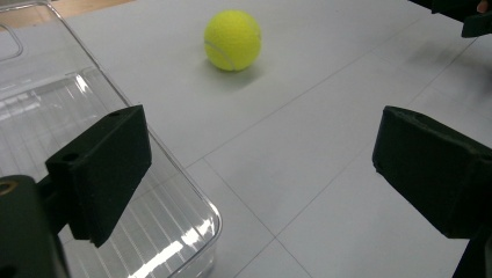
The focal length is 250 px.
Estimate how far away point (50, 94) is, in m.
0.251
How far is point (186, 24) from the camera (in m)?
0.361
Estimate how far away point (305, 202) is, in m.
0.213
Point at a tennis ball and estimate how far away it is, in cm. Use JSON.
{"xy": [232, 33], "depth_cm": 26.2}
